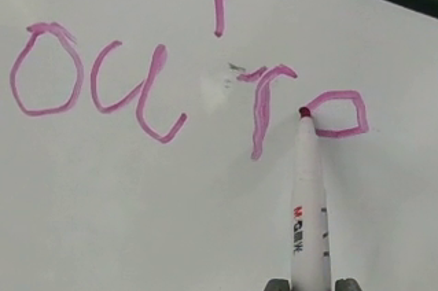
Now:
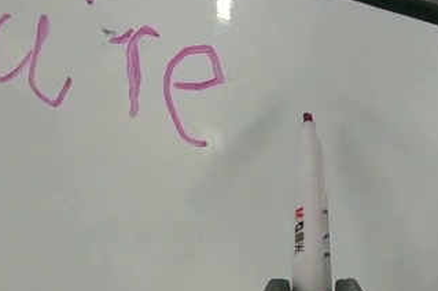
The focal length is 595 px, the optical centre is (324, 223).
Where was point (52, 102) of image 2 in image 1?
[161, 138]
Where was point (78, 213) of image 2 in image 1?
[179, 253]
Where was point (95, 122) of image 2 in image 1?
[209, 163]
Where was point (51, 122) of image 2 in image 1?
[154, 156]
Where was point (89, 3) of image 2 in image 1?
[217, 35]
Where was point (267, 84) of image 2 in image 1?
[418, 139]
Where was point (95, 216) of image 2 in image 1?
[198, 257]
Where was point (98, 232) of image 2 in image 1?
[199, 273]
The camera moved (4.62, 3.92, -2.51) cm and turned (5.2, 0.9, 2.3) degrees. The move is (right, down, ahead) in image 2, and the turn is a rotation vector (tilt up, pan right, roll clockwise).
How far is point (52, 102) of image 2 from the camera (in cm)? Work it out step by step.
Match in image 1: (161, 138)
Lens distortion: small
Corrected for the turn = (161, 138) rotated by (-5.2, -0.9, -2.3) degrees = (150, 199)
Shift in x = 150 - 52 = 98 px
Pixels from centre = 150 - 324 = -174 px
Depth = (focal length * move right - pixels from centre * move ahead) / shift = (595 * 4.62 - (-174) * (-2.51)) / 98 = (2748.9 - 436.74) / 98 = 2312.16 / 98 = 23.6 cm
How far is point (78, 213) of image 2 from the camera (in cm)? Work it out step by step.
Match in image 1: (179, 253)
Lens distortion: small
Corrected for the turn = (179, 253) rotated by (-5.2, -0.9, -2.3) degrees = (170, 314)
Shift in y = 314 - 213 = 101 px
Pixels from centre = 314 - 223 = 91 px
Depth = (focal length * move down - pixels from centre * move ahead) / shift = (595 * 3.92 - 91 * (-2.51)) / 101 = (2332.4 - (-228.41)) / 101 = 2560.81 / 101 = 25.4 cm
